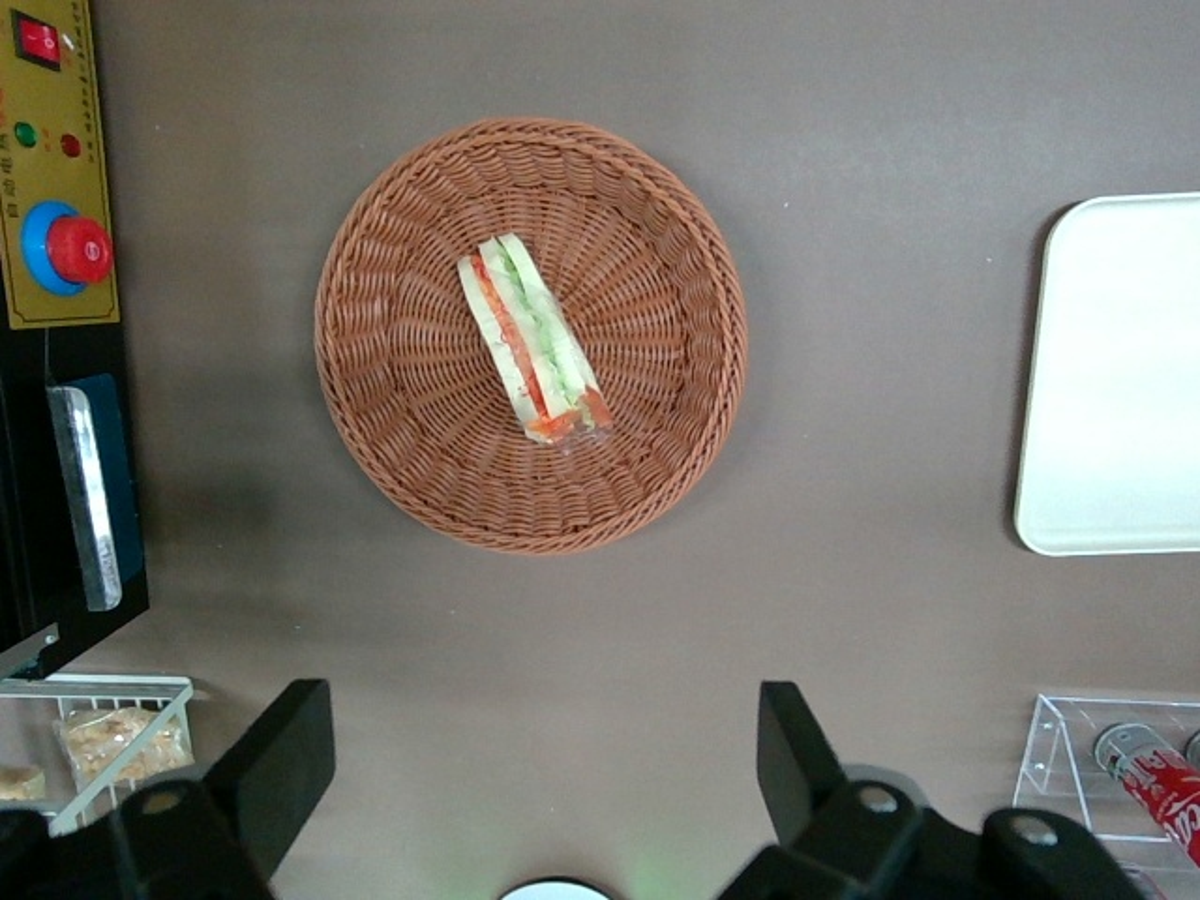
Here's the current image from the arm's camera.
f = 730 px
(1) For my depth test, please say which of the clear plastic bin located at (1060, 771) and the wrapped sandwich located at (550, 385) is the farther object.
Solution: clear plastic bin
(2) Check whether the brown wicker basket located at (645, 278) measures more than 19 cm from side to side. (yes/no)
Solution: yes
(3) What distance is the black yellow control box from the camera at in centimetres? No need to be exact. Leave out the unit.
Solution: 45
